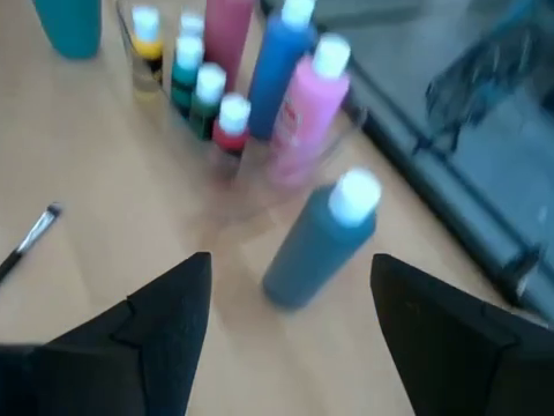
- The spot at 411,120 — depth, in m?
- Close to 2.017 metres.
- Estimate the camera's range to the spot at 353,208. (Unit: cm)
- The camera is 23.4 centimetres from the spot at 353,208.
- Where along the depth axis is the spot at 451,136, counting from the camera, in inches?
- Depth: 76.1 inches.
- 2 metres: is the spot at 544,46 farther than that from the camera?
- Yes
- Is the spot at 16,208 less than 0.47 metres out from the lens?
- Yes
